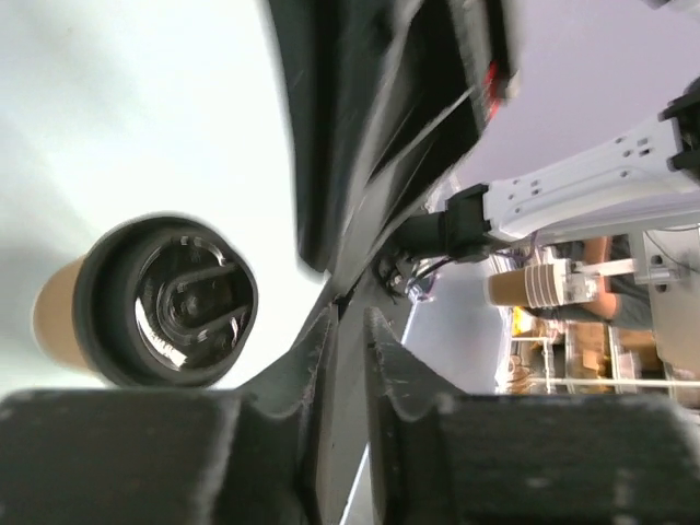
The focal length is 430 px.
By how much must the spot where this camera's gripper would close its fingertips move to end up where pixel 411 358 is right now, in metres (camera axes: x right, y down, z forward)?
(0.015, 0.004, -0.051)

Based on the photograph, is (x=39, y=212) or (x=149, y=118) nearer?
(x=39, y=212)

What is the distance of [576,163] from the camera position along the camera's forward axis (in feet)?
1.403

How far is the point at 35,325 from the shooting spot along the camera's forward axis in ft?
0.755

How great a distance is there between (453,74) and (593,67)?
66.6 centimetres

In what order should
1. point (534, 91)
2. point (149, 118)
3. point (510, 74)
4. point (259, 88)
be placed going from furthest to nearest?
point (534, 91) → point (259, 88) → point (149, 118) → point (510, 74)

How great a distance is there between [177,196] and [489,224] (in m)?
0.344

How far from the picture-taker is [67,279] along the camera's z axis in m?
0.213

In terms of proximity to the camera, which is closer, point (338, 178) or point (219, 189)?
point (338, 178)

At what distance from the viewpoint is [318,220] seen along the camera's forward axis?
0.149 m

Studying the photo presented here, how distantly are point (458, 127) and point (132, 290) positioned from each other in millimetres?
146

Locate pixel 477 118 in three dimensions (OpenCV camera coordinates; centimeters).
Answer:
(4.5, -5.4, 15.6)

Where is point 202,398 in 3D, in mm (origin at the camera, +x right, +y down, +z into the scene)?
(-12, 11, 35)

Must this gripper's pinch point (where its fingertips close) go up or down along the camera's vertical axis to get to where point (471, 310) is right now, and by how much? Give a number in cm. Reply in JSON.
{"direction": "down", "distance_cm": 6.8}

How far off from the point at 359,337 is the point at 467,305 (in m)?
0.382

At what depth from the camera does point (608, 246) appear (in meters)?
1.395

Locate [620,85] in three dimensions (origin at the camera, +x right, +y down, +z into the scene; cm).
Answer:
(41.9, -28.2, 66.3)

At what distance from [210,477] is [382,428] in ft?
0.107

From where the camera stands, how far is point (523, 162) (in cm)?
80.7

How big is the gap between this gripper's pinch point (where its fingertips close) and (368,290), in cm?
37.3

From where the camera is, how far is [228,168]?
36.2 cm

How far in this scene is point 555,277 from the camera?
0.824 metres

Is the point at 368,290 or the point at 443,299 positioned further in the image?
the point at 443,299

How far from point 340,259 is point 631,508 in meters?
0.118

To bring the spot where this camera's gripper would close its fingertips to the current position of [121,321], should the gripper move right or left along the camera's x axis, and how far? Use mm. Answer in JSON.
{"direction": "left", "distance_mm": 93}

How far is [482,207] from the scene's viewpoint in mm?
510

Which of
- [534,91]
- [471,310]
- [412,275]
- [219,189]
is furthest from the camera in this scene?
[471,310]
